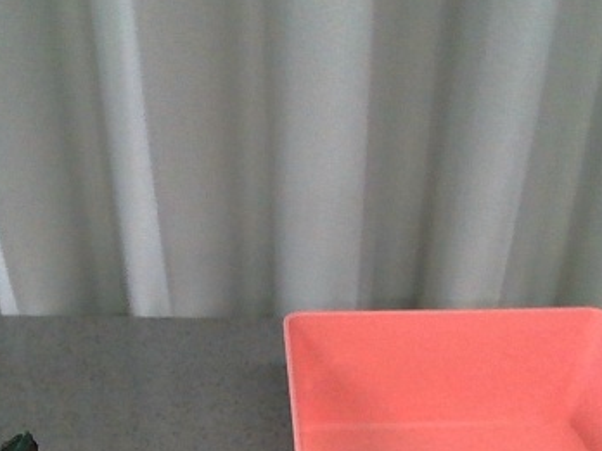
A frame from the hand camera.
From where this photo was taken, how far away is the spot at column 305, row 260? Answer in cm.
70.0 cm

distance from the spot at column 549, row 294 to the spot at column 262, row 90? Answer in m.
0.379 m

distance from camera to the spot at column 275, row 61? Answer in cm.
63.2 cm

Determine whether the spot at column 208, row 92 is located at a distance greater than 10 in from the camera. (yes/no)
yes

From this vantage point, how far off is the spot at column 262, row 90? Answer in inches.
25.6 in

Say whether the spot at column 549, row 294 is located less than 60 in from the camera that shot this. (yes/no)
yes

